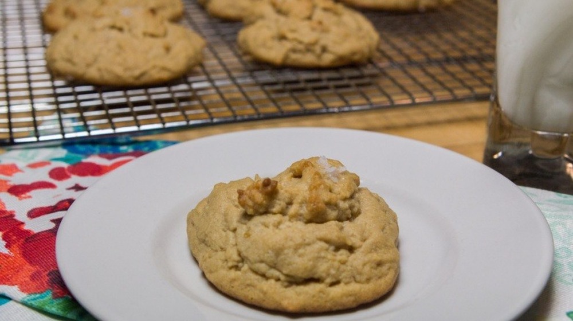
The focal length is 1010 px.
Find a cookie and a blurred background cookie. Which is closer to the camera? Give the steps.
Cookie: at (297, 239), depth ≈ 33.0 cm
Blurred background cookie: at (124, 50), depth ≈ 53.5 cm
Depths: 33.0 < 53.5
Answer: cookie
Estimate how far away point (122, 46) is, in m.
0.536
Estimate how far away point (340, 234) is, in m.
0.335
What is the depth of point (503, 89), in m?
0.423
